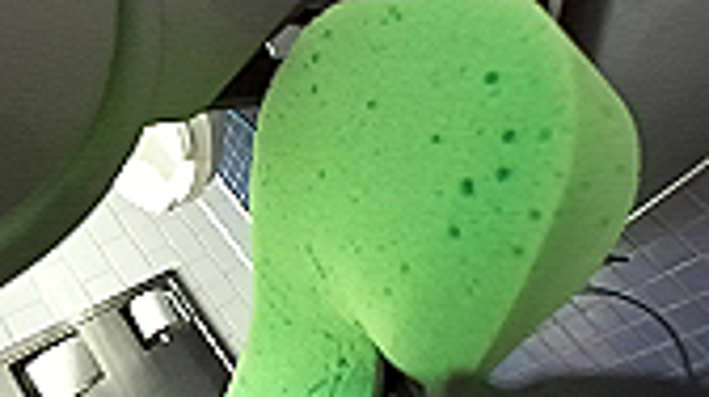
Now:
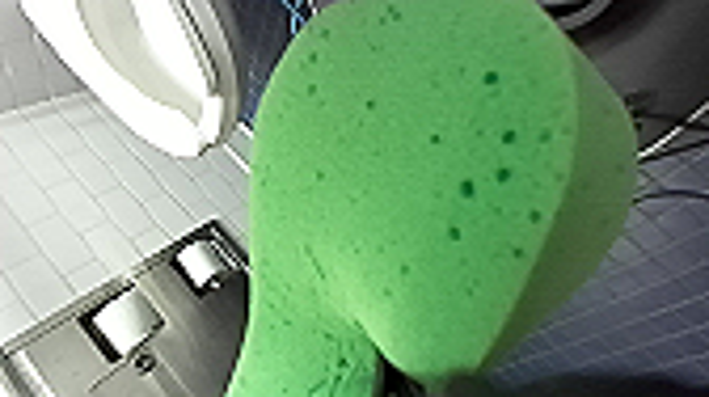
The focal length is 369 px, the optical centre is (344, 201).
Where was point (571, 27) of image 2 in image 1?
hidden
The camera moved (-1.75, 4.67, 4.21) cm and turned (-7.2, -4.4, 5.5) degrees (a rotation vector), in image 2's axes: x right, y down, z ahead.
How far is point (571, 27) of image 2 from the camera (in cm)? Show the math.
Match in image 1: hidden, so can't triangulate
Estimated depth ≈ 32.4 cm
